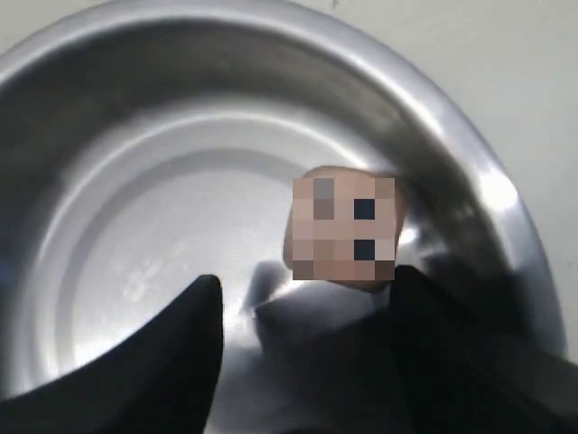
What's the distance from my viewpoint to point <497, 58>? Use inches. It's 5.6 in away.
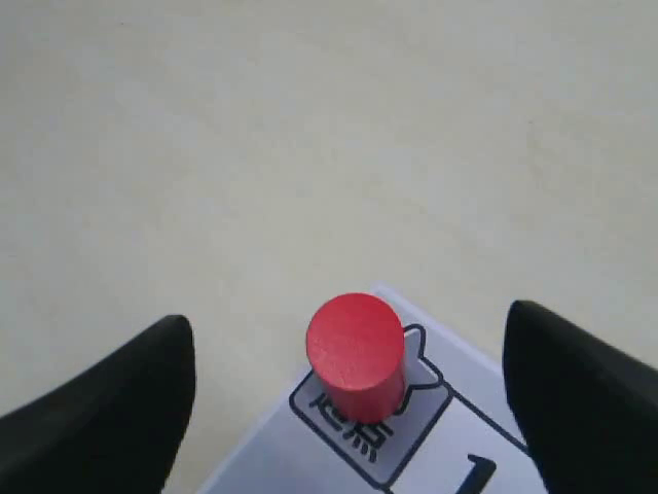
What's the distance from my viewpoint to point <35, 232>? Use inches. It's 11.2 in away.
